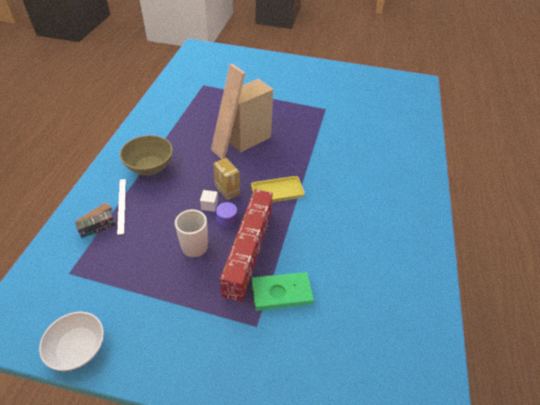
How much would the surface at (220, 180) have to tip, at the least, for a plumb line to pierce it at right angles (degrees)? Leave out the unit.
90
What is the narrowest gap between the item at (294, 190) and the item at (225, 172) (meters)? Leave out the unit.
0.027
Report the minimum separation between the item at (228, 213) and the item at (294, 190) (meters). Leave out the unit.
0.049
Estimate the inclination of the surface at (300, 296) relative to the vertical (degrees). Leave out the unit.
89
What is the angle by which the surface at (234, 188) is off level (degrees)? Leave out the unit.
90
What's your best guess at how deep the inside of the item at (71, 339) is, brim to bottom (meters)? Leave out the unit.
0.021
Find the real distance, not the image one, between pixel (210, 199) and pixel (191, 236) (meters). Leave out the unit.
0.123
